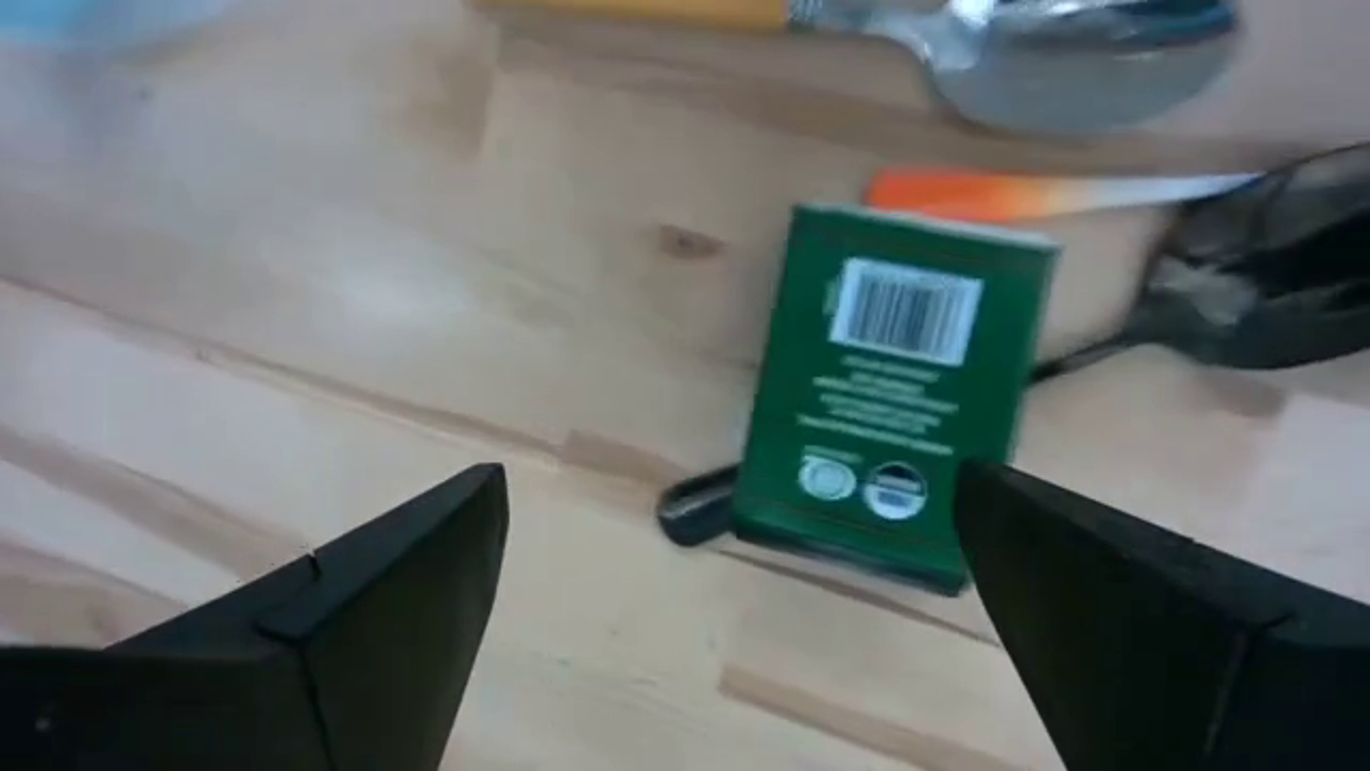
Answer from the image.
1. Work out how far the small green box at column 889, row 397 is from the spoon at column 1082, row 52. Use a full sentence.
The segment joining the small green box at column 889, row 397 and the spoon at column 1082, row 52 has a length of 3 inches.
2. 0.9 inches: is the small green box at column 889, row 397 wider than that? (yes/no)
Yes.
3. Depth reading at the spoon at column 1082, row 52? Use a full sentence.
From the viewpoint of this photo, the spoon at column 1082, row 52 is 6 inches away.
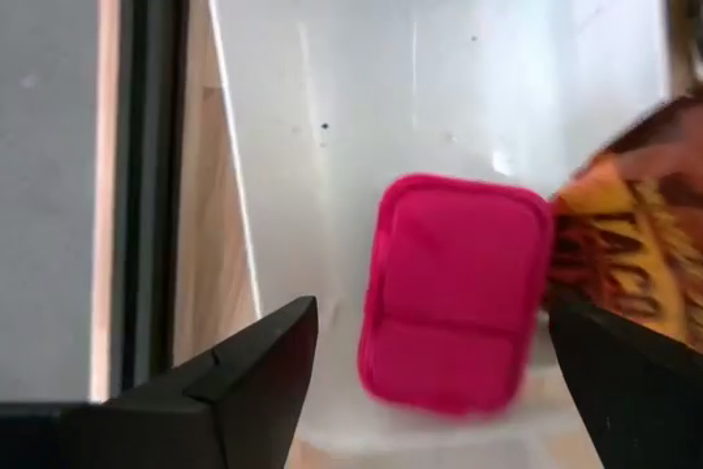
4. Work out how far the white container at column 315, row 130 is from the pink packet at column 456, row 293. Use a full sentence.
The segment joining the white container at column 315, row 130 and the pink packet at column 456, row 293 has a length of 5 inches.
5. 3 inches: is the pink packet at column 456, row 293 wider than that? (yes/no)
No.
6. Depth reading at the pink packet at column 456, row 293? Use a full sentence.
From the viewpoint of this photo, the pink packet at column 456, row 293 is 4 inches away.
